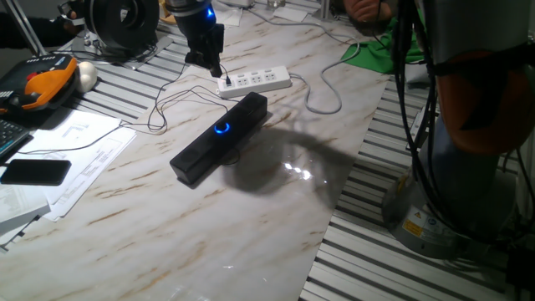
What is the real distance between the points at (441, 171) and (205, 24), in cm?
50.4
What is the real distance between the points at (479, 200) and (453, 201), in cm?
4.3
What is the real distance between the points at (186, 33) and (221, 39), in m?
0.103
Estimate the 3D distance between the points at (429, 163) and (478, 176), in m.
0.080
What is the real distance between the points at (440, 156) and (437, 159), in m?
0.007
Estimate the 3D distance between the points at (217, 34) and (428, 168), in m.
0.497
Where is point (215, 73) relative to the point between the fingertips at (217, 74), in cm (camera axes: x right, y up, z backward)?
-0.3, -0.2, 2.2
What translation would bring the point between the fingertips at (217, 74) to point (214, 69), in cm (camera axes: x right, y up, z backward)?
-0.4, 0.5, 2.8
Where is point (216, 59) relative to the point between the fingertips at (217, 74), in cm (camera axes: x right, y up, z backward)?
0.0, 2.7, 2.8
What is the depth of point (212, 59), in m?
0.801
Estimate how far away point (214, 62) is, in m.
0.808
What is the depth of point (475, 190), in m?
0.657
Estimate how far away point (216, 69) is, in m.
0.826
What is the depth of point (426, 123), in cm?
71.3
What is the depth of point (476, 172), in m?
0.656
